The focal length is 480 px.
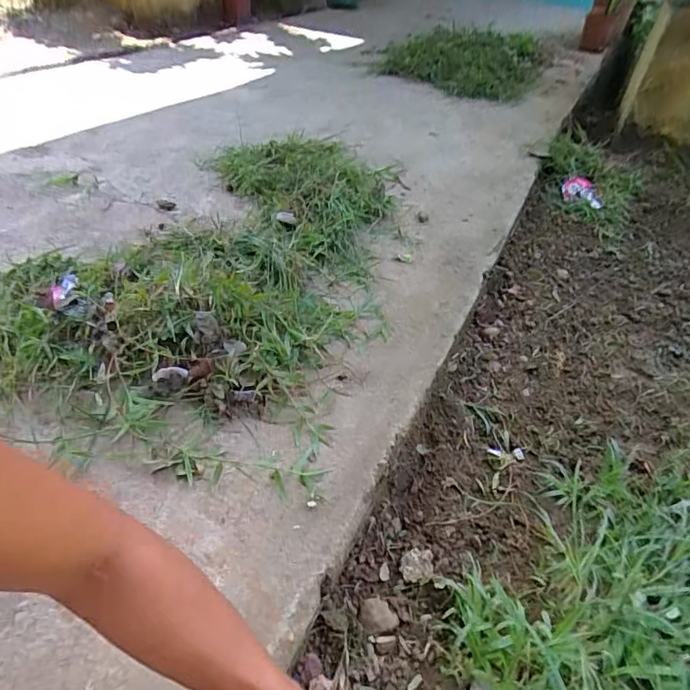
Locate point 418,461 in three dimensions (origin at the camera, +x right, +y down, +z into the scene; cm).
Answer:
(10.9, 17.3, 71.8)

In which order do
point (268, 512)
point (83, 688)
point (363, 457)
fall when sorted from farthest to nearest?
point (363, 457)
point (268, 512)
point (83, 688)

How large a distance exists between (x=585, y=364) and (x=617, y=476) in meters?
0.29

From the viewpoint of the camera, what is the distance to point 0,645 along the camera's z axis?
1.477ft

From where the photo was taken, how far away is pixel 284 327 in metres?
0.76

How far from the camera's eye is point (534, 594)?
1.932 feet

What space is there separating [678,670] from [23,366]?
0.89m

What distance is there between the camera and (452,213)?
1.16 meters

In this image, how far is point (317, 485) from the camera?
601 mm

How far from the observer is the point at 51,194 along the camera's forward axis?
1.08 m

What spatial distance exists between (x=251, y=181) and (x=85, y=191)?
39.1 cm

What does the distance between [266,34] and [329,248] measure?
1773 millimetres

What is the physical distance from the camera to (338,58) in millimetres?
2027

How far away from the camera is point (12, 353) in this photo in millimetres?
695

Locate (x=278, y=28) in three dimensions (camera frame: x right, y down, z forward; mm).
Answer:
(-296, -1414, 2156)

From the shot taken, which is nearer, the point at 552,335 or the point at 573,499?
the point at 573,499

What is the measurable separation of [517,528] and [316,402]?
0.32m

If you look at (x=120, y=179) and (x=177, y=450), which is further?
(x=120, y=179)

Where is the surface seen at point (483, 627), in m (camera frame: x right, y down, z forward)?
(0.147, 0.299, 0.510)

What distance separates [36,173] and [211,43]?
4.044 feet

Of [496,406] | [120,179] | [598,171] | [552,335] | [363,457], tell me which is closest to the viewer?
[363,457]

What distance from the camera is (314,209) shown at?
1043mm
